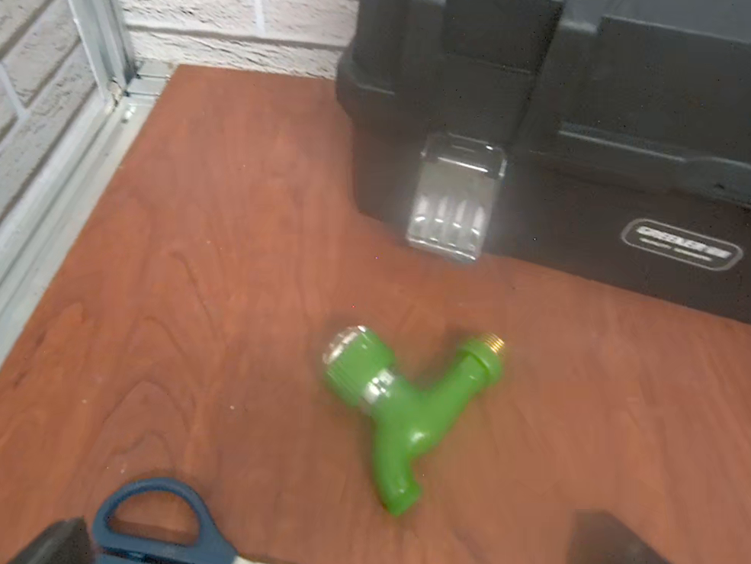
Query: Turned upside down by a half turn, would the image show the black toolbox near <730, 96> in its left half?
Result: Yes
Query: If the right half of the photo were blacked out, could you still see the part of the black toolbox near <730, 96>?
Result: No
